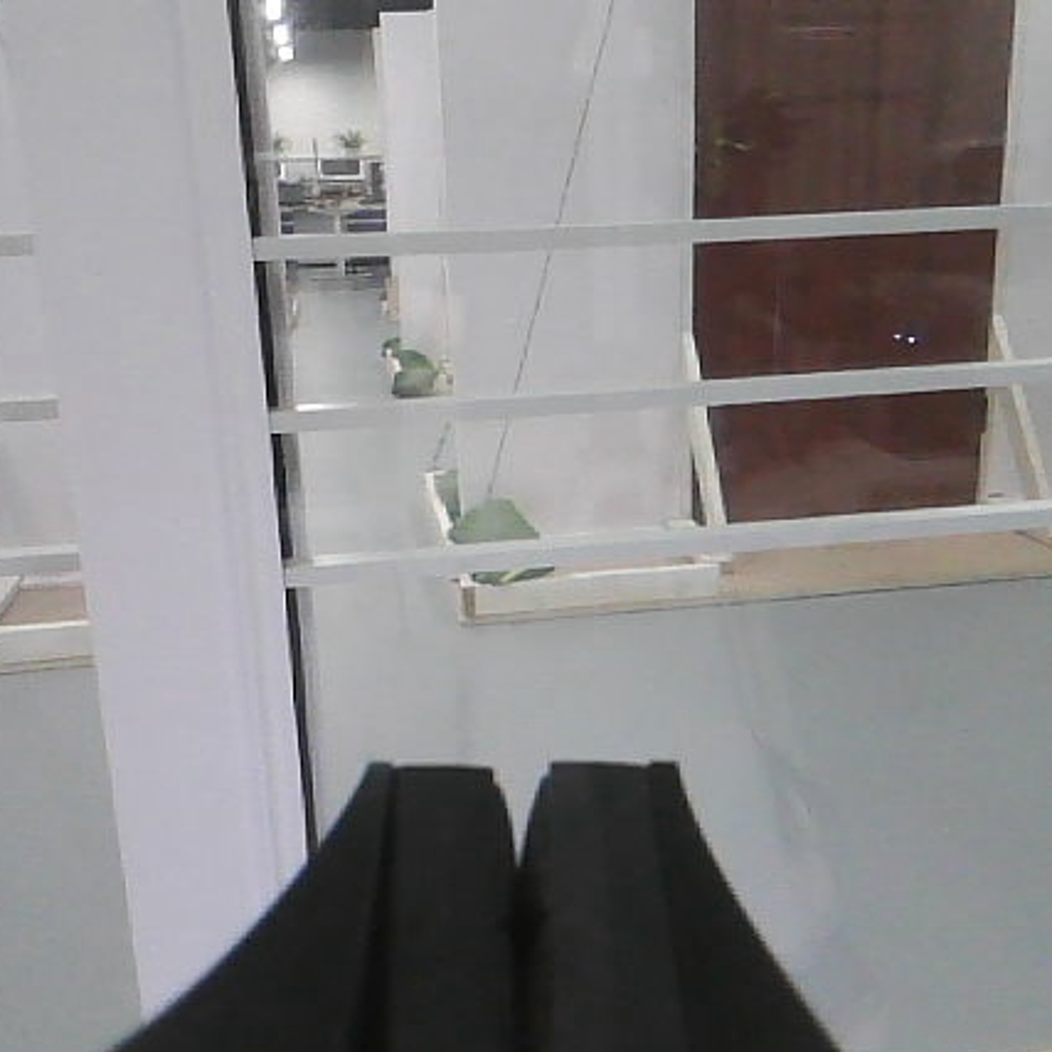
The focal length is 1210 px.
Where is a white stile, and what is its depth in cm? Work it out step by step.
Position in the image: (173, 491)
Edge pixels: (75, 507), (272, 478)
Span in the image = sqrt((272 - 75)^2 + (507 - 478)^2) = 199 px
Physical span ≈ 7.8 cm
Distance = focal length * physical span / span in the image = 1210 * 7.8 / 199 = 47.4 cm
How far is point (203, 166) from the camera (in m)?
0.450
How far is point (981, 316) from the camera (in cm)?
52.2
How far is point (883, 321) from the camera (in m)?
0.515
